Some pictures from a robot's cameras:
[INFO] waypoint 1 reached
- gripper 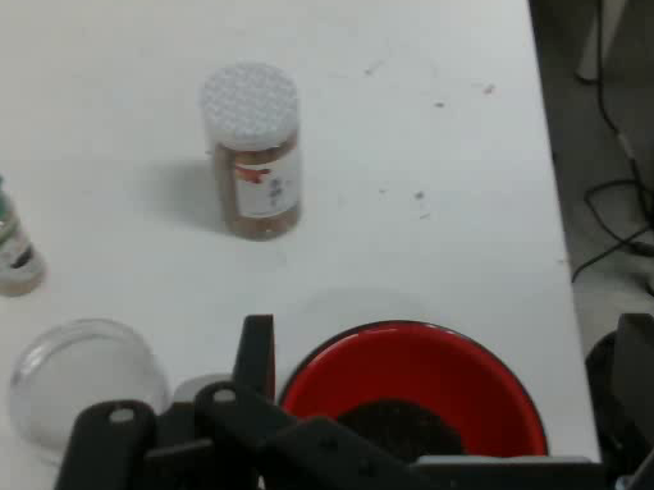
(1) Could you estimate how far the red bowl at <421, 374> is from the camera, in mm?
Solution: 484
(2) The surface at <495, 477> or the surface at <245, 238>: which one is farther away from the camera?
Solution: surface at <245, 238>
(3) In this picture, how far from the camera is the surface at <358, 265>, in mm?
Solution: 561
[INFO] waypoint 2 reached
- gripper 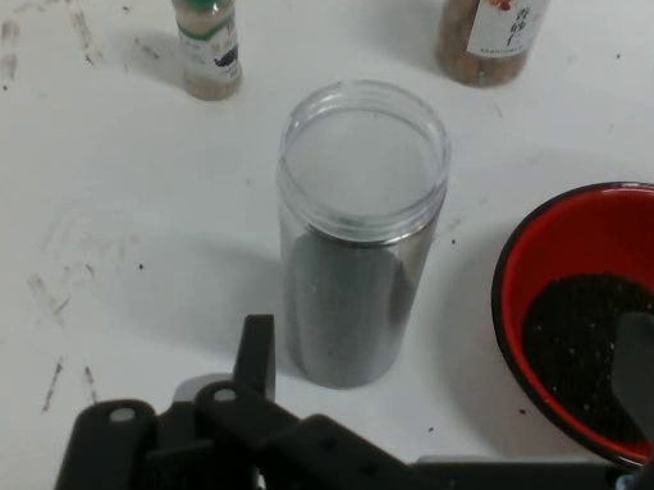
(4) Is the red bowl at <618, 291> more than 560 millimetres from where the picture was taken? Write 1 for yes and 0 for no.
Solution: 0
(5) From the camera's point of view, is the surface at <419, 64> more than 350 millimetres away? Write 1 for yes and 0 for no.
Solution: 1
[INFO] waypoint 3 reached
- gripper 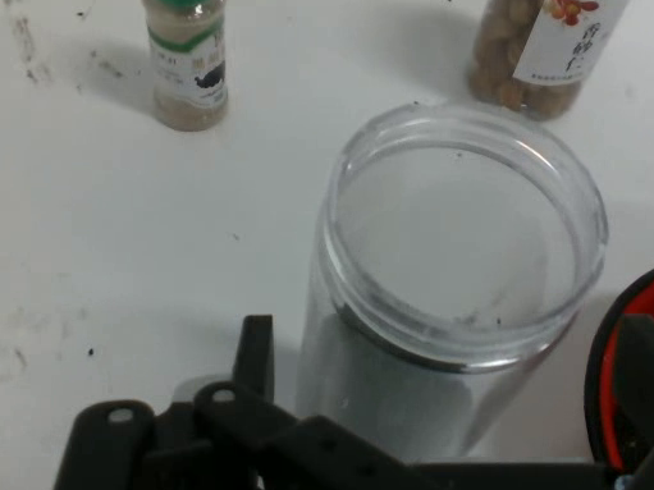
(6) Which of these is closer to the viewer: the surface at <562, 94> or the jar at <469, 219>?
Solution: jar at <469, 219>
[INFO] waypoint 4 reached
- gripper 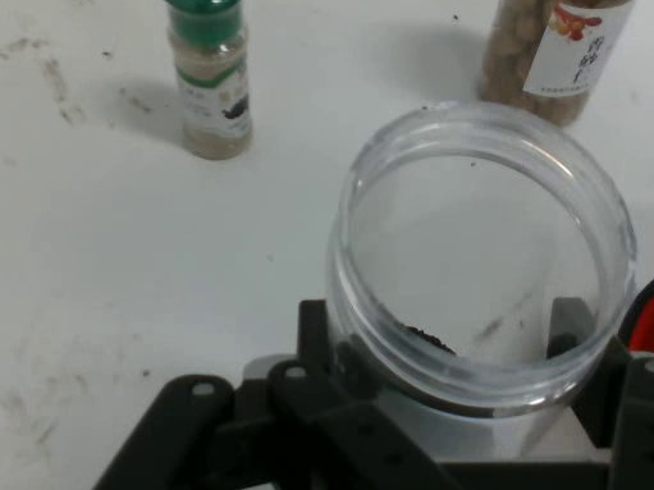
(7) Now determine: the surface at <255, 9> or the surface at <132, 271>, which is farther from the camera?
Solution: surface at <255, 9>
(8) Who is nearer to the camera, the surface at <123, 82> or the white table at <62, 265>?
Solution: white table at <62, 265>
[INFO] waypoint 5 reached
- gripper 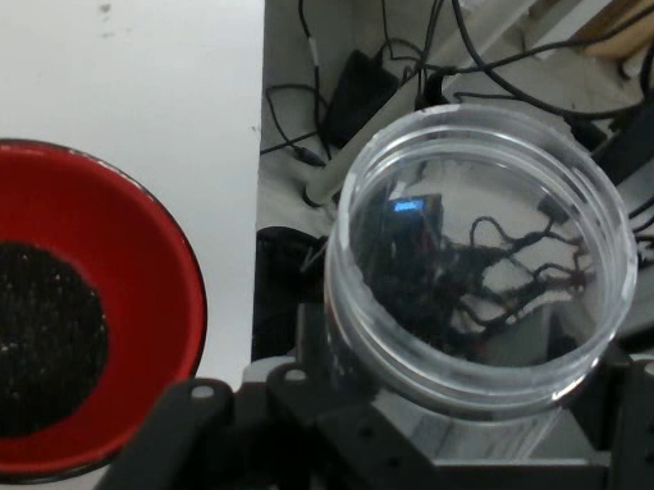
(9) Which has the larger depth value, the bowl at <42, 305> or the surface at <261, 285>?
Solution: surface at <261, 285>
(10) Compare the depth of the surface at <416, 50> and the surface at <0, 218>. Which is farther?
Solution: surface at <416, 50>
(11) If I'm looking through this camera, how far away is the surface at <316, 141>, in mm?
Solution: 1206
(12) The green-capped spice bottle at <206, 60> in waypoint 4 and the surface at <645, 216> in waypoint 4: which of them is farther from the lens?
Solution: surface at <645, 216> in waypoint 4
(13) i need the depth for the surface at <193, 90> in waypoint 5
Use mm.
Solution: 487
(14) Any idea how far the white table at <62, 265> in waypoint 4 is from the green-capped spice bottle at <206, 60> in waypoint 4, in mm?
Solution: 122
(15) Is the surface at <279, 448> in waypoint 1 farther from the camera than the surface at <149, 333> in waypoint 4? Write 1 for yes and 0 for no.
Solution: 0
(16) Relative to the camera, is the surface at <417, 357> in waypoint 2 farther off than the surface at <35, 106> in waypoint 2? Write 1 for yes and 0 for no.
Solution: 0
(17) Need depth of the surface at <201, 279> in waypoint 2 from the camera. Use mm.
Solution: 440
